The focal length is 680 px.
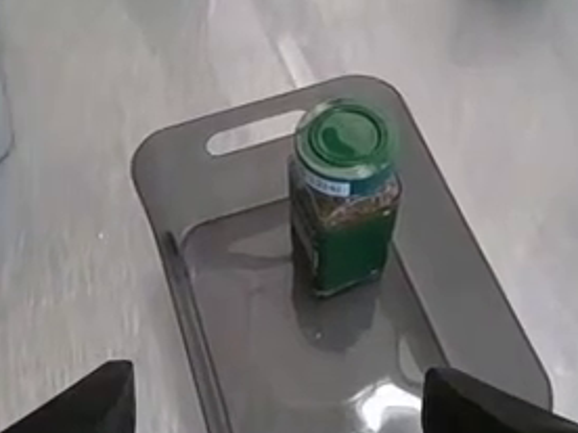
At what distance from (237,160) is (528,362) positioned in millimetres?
179

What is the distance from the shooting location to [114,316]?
15.03 inches

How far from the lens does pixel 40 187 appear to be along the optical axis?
1.417 feet

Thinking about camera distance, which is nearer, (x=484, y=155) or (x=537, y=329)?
(x=537, y=329)

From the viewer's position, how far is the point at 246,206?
0.409 metres

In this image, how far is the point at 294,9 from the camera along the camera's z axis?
51.4 centimetres

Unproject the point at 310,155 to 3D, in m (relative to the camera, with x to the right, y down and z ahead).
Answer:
(0.008, -0.025, 0.298)

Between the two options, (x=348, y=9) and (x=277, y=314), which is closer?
(x=277, y=314)

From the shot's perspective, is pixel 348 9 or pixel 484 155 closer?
pixel 484 155

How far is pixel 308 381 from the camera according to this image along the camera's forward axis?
358 mm

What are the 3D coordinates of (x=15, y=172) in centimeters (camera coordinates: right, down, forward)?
(-18.2, -3.0, 43.9)

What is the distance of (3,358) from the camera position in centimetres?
36.8

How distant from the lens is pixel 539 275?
39.3 cm

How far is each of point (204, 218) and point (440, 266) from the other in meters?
0.140

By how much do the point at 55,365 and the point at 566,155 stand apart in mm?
328

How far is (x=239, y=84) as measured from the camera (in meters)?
0.476

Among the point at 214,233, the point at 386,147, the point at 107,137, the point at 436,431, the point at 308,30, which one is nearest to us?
the point at 436,431

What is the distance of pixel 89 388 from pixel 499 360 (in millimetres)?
255

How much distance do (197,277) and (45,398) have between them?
109 mm

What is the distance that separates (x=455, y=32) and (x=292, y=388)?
28.1 centimetres

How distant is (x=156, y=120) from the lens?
0.461 m

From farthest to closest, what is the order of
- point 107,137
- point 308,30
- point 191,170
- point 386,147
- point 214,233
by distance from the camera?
point 308,30
point 107,137
point 214,233
point 191,170
point 386,147

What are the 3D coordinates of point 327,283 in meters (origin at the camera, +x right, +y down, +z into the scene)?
(0.020, 0.036, 0.365)
